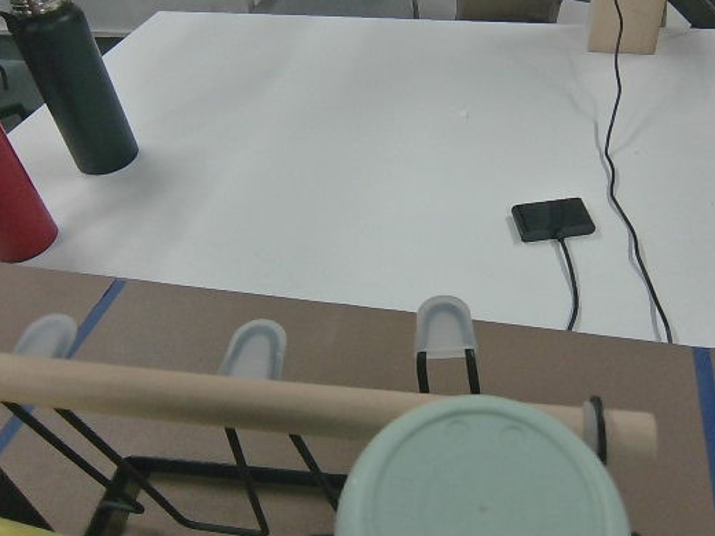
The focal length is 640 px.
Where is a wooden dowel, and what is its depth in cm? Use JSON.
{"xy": [288, 407], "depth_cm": 18.0}
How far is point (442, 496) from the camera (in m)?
0.120
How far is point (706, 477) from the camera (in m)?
0.335
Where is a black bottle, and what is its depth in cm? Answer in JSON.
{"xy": [47, 25], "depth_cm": 63.3}
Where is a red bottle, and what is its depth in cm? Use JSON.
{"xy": [22, 228], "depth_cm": 62.8}
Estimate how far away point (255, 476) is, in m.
0.343
